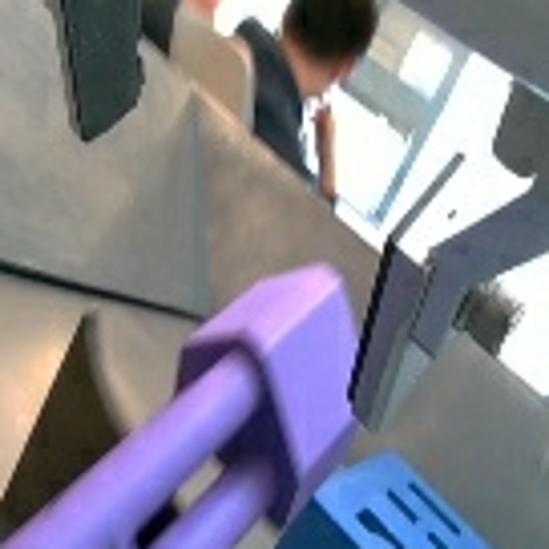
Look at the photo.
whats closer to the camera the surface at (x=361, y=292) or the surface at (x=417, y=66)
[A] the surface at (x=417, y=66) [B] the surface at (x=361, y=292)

B

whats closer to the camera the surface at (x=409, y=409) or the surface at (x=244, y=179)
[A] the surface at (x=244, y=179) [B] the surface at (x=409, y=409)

B

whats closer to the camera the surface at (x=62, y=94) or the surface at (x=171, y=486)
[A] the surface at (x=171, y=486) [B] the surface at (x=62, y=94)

A

